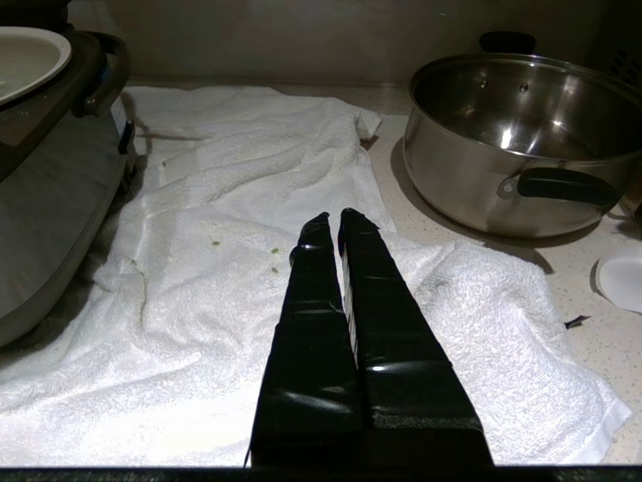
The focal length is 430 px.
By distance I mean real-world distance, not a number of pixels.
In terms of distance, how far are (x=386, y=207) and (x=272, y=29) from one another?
0.333 m

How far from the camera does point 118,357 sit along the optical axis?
1.133 feet

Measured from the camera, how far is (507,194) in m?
0.422

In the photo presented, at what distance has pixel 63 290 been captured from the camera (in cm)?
35.6

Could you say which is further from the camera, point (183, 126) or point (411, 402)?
point (183, 126)

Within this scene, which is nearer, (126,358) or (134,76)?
(126,358)

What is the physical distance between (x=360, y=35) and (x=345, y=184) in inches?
9.98

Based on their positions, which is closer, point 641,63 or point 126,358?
point 126,358

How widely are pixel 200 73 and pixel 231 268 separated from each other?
1.331ft

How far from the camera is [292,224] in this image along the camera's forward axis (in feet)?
1.550

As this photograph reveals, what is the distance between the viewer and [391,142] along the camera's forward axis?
60.9cm

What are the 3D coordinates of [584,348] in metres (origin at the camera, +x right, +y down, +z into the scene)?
(0.228, 0.093, 0.384)

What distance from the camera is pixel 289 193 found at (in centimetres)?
51.2

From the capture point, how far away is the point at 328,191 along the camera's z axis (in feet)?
1.712

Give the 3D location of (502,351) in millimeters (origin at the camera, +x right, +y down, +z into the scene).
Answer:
(122, 75, 299)

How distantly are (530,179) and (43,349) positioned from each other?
1.385 feet

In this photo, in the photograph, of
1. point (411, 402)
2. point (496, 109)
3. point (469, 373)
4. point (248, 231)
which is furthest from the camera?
point (496, 109)

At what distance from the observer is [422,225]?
49.2 cm

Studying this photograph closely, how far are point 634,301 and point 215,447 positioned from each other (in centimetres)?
40.0

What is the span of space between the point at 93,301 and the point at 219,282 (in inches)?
4.43

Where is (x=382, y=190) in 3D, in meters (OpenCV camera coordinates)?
(0.073, -0.061, 0.536)

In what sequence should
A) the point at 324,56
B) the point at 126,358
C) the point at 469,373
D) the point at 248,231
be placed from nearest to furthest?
the point at 469,373, the point at 126,358, the point at 248,231, the point at 324,56

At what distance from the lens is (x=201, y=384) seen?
1.092ft
